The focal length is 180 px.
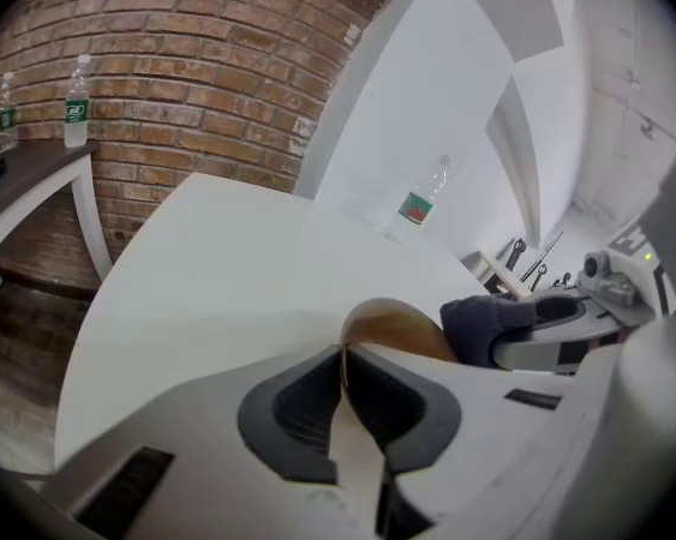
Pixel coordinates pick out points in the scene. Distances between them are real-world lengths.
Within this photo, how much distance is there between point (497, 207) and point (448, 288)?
138.6 centimetres

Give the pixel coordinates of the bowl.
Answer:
(400, 325)

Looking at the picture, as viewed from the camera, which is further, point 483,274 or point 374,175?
point 483,274

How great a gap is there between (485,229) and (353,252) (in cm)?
160.4

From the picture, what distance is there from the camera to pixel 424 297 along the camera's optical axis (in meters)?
0.288

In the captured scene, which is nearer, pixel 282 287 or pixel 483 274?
pixel 282 287

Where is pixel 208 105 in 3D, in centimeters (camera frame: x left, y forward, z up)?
(31.3, 27.5, 39.6)

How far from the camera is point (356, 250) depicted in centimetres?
29.8

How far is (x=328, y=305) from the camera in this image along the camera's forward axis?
184mm

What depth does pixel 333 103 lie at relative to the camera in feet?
1.157

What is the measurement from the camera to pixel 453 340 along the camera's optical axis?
13.3 cm

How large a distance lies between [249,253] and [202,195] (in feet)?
0.474

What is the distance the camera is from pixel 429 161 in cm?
40.3

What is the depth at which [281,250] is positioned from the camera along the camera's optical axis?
212 millimetres

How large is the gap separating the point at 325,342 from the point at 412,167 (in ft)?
1.488

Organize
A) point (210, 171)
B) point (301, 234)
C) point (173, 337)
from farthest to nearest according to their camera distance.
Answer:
point (210, 171)
point (301, 234)
point (173, 337)

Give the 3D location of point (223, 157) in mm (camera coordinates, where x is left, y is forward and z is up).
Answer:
(306, 383, 299)

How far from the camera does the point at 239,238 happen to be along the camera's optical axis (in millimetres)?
192
